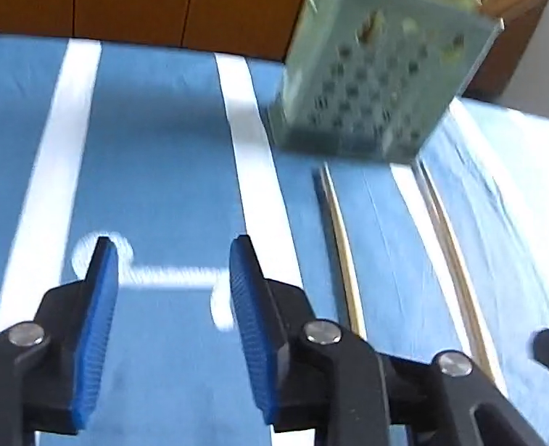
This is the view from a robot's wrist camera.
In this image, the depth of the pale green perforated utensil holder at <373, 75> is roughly 285 mm.
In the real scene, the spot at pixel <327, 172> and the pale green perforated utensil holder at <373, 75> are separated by 75 mm, point to point.
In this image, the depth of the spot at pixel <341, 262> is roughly 271 mm.
